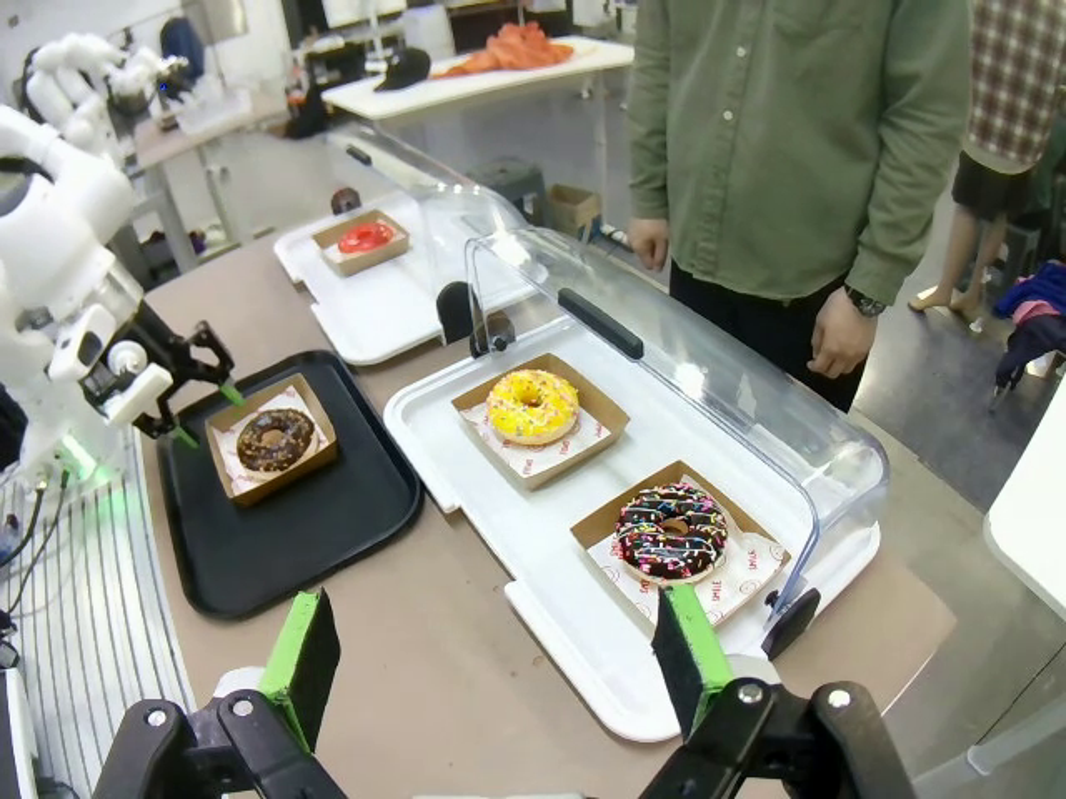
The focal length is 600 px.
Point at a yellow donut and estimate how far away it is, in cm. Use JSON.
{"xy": [530, 403], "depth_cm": 62.5}
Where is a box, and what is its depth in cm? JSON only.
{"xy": [224, 420], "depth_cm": 66.2}
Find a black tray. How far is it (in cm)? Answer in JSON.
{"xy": [245, 558], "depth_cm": 54.1}
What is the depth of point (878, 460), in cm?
38.0
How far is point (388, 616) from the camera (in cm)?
49.0
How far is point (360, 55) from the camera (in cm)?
304.8
